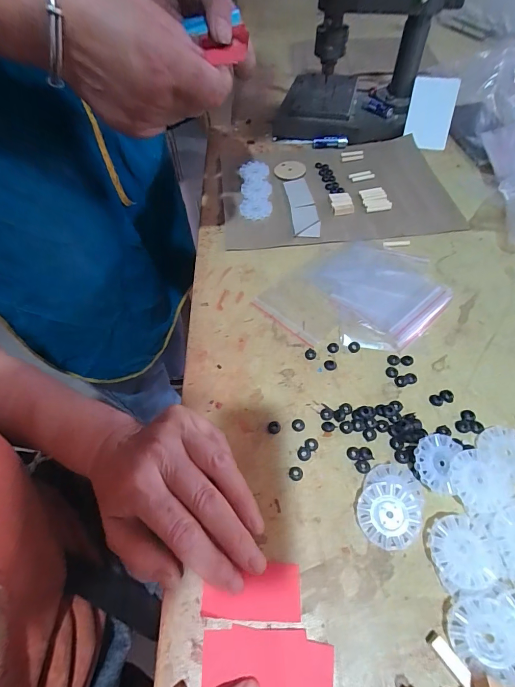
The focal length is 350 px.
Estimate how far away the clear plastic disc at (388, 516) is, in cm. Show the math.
Edge pixels: (386, 481), (386, 551)
Real span ≈ 4.6 cm
Span in the image = 551 - 481 = 70 px
Distance from the camera = focal length × real span / span in the image = 350 × 4.6 / 70 = 23.0 cm
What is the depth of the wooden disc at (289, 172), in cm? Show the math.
Edge pixels: (273, 172), (306, 169)
Real span ≈ 4.4 cm
Span in the image = √((306 - 273)² + (172 - 169)²) = 33 px
Distance from the camera = focal length × real span / span in the image = 350 × 4.4 / 33 = 46.7 cm
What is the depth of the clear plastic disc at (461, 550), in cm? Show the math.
Edge pixels: (448, 514), (477, 591)
Real span ≈ 5.1 cm
Span in the image = √((477 - 448)² + (591 - 514)²) = 82 px
Distance from the camera = focal length × real span / span in the image = 350 × 5.1 / 82 = 21.8 cm
